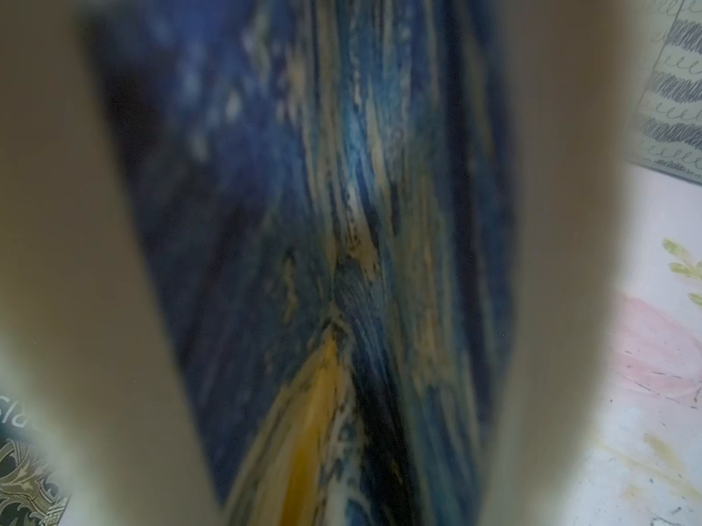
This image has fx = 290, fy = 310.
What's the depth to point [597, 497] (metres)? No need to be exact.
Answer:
Point [597, 497] sits about 0.21 m away.
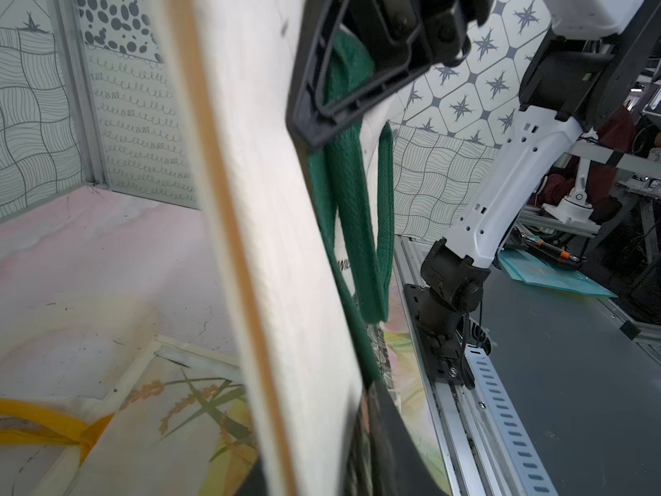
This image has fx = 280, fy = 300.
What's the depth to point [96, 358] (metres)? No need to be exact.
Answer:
Point [96, 358] sits about 0.33 m away.
